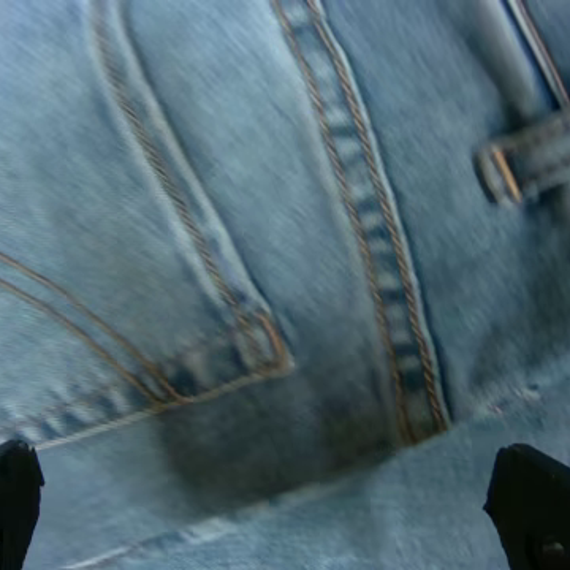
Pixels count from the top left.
To widen the gap between the back pocket at (27, 303) and the denim at (274, 250) by nudging only the denim at (274, 250), which side of the denim at (274, 250) do you touch, right or left, in the camera's view?
left
Suppose I mirror this picture across its vertical axis. Would the back pocket at (27, 303) then appear on the right or left?
right
